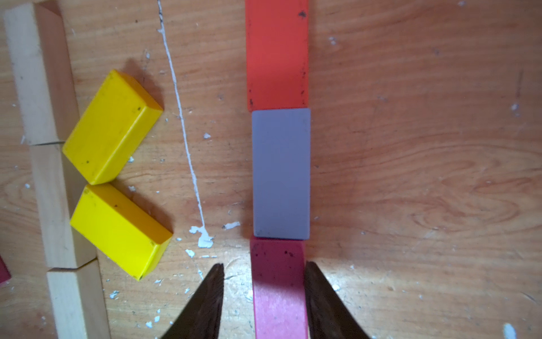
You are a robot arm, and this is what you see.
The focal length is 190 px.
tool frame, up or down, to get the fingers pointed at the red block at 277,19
up
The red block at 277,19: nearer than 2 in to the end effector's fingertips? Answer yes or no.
no
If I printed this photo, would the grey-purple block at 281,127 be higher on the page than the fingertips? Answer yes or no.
yes
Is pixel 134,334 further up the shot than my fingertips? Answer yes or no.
no
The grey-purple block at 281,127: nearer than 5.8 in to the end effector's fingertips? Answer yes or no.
yes
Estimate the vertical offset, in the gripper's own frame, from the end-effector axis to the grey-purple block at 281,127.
up 2.4 in
